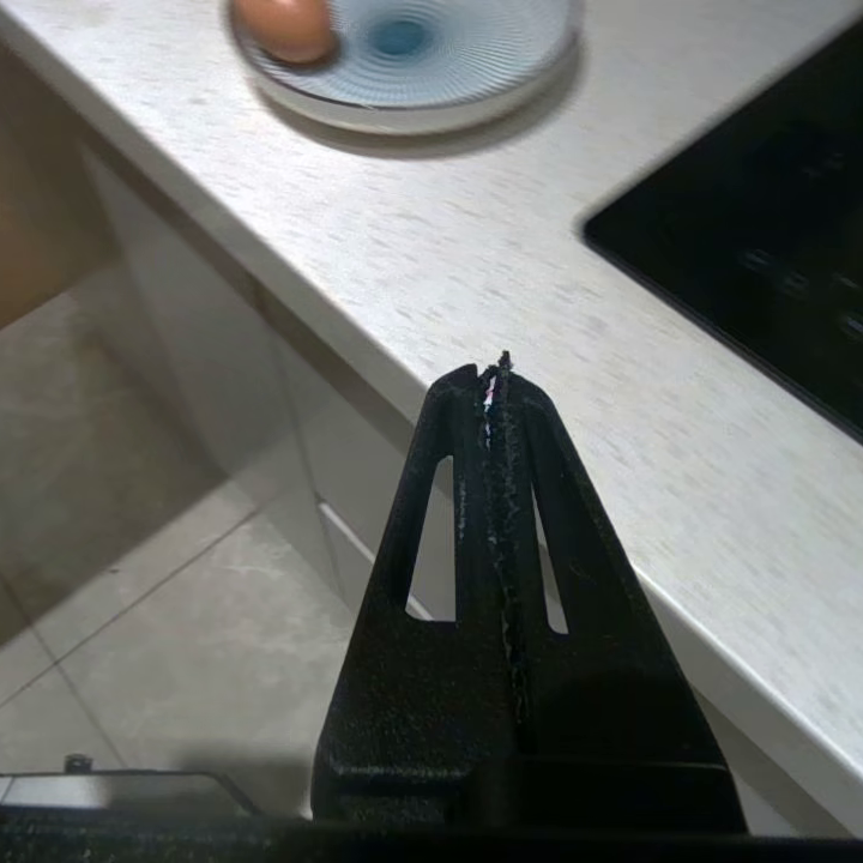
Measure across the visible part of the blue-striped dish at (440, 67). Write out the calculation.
Physical size ≈ 14.5 cm
Opposite edges: (252, 67), (559, 67)
Size in the image = 559 - 252 = 307 px
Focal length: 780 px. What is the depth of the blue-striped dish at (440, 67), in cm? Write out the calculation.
Depth = focal length × physical size / size in the image = 780 × 14.5 / 307 = 36.8 cm
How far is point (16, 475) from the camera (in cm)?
121.5
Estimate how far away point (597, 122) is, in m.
0.371
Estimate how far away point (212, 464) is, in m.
1.220
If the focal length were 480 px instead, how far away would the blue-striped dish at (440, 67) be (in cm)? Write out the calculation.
Depth = focal length × physical size / size in the image = 480 × 14.5 / 307 = 22.7 cm
